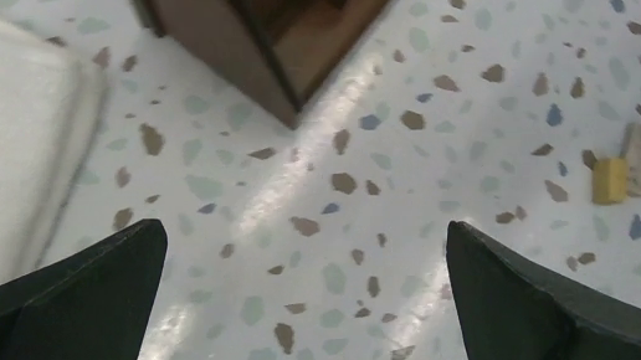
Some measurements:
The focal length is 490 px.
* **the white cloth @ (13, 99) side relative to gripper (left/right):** Left.
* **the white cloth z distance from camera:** 29.6 centimeters.
